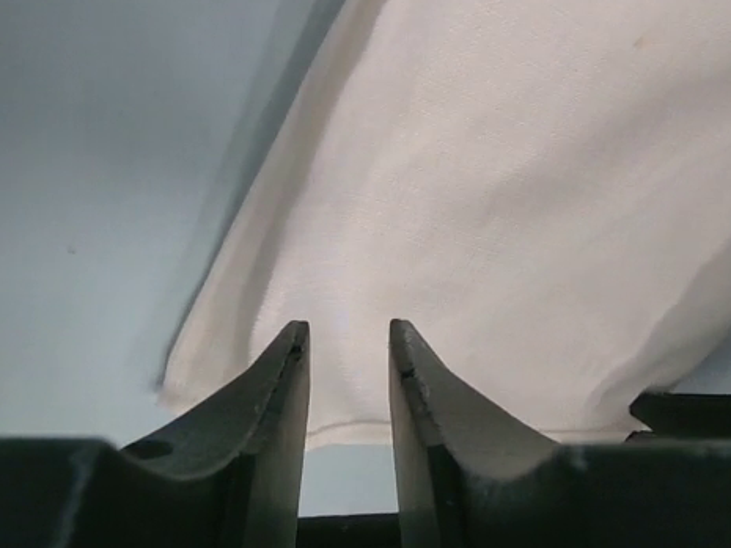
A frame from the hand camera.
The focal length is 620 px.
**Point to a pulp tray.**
I don't see the pulp tray anywhere in the frame.

